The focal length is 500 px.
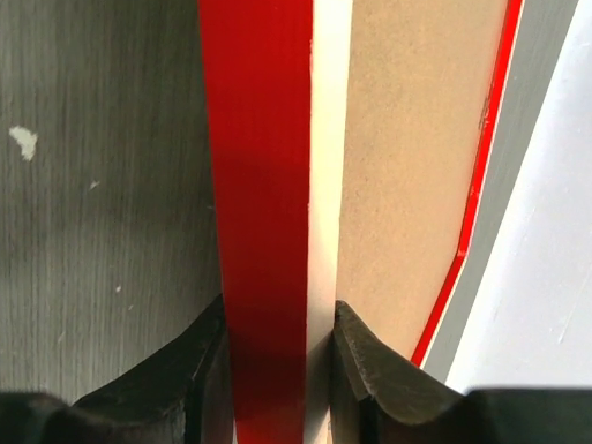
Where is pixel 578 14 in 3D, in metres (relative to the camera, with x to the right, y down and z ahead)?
(0.282, -0.207, 0.506)

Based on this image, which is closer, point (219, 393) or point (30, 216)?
point (219, 393)

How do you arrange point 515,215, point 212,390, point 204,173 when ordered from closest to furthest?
point 212,390, point 204,173, point 515,215

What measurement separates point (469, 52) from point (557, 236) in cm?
30.9

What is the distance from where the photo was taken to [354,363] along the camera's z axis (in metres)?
0.091

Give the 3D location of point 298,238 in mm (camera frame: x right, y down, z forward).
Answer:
(0, 3, 94)

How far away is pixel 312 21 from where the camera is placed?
7.6cm

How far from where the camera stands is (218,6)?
7.9cm

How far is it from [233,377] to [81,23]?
11.3 centimetres

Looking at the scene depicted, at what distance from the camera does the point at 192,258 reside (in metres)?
0.218

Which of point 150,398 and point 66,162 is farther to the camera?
point 66,162

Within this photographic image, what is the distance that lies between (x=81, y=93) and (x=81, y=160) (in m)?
0.022

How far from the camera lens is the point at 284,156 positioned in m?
0.088

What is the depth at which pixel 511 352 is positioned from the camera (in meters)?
0.600

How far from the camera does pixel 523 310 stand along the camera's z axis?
587 millimetres

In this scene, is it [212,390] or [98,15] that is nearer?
[212,390]

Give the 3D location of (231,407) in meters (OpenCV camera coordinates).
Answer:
(-0.015, 0.044, 0.117)

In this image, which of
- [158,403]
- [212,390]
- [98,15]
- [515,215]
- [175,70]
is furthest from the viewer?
[515,215]

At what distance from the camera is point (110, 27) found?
0.158 metres

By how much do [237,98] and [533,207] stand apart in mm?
556

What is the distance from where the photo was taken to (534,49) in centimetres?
44.4

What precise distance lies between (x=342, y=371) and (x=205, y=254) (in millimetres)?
136

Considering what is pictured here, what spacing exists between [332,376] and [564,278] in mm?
528
